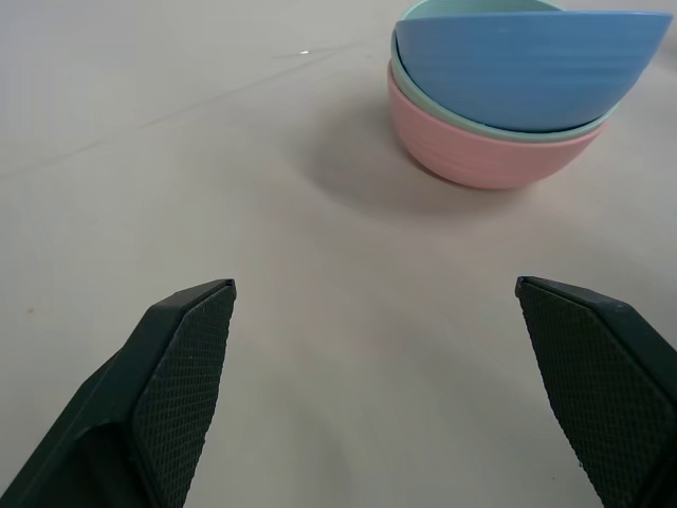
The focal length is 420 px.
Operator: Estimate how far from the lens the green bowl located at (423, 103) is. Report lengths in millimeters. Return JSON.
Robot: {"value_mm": 219}
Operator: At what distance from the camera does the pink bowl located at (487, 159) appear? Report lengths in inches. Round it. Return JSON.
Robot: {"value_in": 9}
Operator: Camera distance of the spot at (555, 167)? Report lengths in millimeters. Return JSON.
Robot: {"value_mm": 230}
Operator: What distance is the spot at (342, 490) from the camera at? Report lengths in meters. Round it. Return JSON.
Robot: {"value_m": 0.15}
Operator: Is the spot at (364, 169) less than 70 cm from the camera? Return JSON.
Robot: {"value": true}
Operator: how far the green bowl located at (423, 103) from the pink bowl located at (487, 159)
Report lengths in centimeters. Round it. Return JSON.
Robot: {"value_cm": 4}
